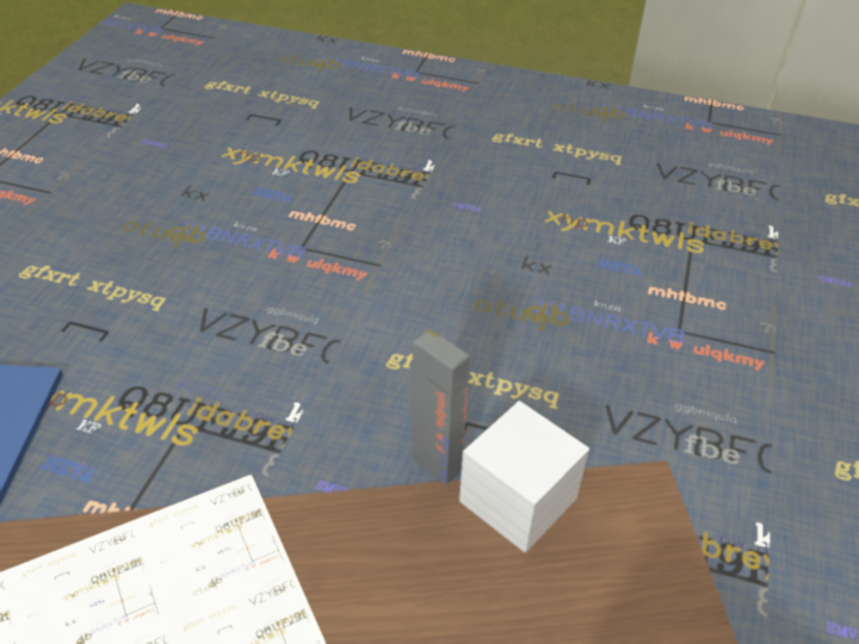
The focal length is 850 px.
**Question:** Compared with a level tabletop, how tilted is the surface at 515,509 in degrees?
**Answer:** 90°

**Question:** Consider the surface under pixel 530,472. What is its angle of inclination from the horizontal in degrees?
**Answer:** 0°

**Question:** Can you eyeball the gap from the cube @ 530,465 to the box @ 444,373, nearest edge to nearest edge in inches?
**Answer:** 0.4 in

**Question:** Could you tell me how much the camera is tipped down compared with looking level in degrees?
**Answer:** 45°

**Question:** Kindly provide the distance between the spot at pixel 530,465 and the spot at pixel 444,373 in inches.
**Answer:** 2.2 in

